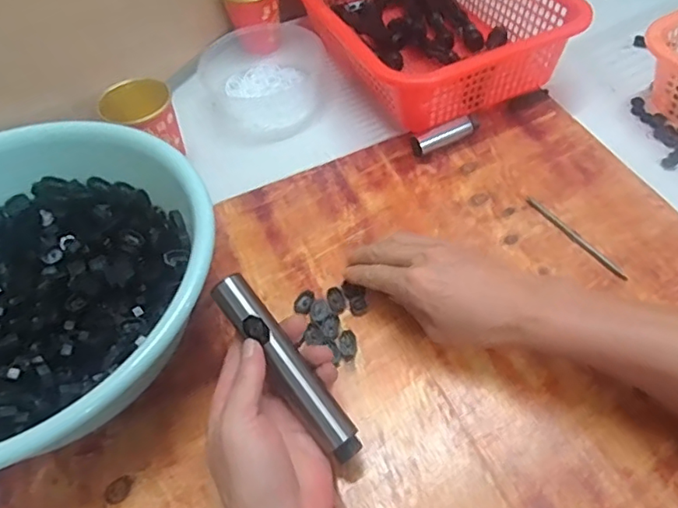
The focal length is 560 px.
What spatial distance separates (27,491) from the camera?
16.54 inches

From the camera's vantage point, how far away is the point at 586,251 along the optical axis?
48.7 centimetres

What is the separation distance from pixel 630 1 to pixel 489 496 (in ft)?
2.345

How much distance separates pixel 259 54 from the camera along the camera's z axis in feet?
2.331

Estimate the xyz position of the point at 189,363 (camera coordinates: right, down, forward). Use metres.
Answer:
(-0.120, 0.088, 0.466)

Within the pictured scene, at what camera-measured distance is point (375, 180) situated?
56.4 centimetres

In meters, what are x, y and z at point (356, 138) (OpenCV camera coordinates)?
(0.021, -0.131, 0.625)

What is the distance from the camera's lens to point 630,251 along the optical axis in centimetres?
48.2

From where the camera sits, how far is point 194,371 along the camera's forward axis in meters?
0.462

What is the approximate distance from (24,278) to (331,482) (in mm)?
333

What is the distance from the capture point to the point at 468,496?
15.30 inches

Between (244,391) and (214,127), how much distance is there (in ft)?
1.211

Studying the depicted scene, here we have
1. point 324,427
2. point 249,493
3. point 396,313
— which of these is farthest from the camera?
point 396,313

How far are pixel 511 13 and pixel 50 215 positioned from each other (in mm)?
556

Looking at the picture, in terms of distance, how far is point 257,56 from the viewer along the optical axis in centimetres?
71.0

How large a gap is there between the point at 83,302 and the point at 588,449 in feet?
1.354

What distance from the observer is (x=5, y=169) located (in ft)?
1.706

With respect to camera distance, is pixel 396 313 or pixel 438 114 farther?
pixel 438 114

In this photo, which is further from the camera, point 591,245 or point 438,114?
point 438,114

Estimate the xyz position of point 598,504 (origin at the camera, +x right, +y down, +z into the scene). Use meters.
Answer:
(0.175, 0.168, 0.373)

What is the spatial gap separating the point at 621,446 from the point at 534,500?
0.251ft

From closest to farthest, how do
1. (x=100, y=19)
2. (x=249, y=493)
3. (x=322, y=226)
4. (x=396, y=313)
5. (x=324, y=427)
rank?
(x=249, y=493) → (x=324, y=427) → (x=396, y=313) → (x=322, y=226) → (x=100, y=19)

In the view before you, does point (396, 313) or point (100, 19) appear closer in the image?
point (396, 313)
